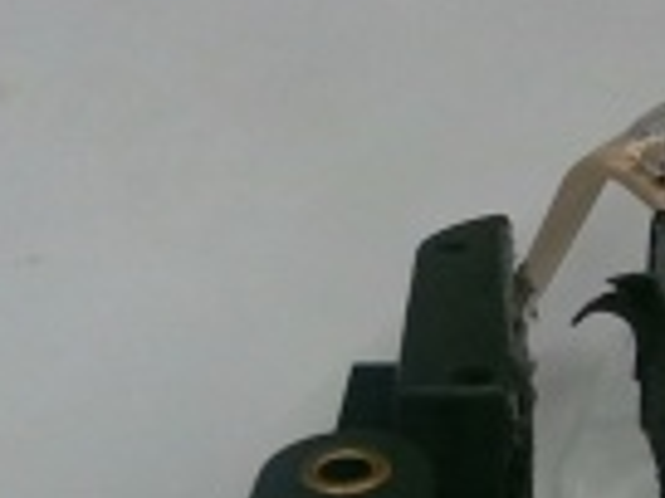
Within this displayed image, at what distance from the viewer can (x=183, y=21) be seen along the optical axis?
0.380 metres

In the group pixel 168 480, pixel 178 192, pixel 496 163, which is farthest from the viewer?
pixel 496 163

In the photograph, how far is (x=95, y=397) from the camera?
26.6cm

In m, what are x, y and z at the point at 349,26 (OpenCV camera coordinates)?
(0.008, -0.080, 0.393)

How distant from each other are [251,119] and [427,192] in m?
0.060

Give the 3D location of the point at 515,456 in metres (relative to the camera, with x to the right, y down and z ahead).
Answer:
(0.014, 0.016, 0.082)

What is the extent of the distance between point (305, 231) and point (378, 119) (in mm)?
61

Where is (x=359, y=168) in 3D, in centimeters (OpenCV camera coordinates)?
(1.0, -2.5, 34.0)

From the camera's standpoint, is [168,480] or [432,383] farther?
[168,480]

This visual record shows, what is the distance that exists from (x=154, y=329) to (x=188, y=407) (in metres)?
0.026

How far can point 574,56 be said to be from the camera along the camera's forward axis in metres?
0.405

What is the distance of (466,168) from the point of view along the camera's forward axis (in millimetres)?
348

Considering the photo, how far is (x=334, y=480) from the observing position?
0.244ft

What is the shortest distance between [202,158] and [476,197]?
0.085 meters

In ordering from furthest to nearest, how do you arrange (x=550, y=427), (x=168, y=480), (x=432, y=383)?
(x=550, y=427)
(x=168, y=480)
(x=432, y=383)

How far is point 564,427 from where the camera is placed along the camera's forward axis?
0.280 metres

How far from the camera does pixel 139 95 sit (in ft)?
1.143

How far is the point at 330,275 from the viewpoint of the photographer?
306 mm

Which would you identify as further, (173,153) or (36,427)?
(173,153)

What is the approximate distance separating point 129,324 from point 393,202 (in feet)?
0.302

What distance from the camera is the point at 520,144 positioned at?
1.190ft

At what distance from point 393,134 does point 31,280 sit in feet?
0.412
